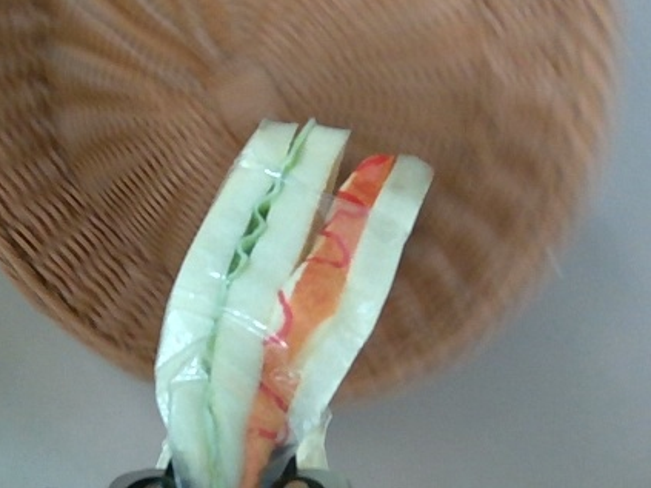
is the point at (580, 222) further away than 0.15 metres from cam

Yes.

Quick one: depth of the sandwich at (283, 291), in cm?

13.7 centimetres.

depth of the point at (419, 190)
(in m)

0.151 metres.

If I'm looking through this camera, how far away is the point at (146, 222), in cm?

31.4 centimetres.

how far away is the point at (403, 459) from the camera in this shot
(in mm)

349 millimetres.

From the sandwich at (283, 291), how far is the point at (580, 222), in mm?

198 millimetres.

